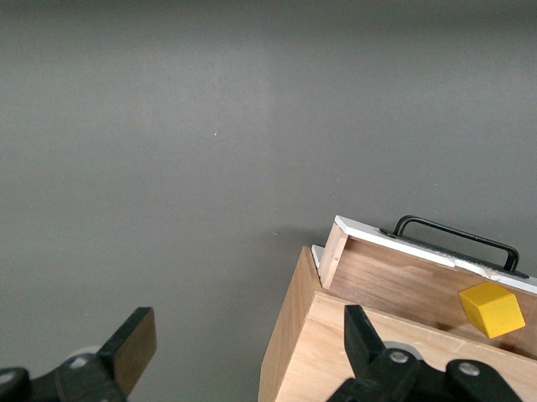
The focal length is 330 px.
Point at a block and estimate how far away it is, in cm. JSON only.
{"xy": [492, 309], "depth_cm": 40.8}
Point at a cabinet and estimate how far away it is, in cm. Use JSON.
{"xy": [323, 356], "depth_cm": 39.5}
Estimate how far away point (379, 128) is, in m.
0.554
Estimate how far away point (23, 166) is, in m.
0.584
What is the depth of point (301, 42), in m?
0.535
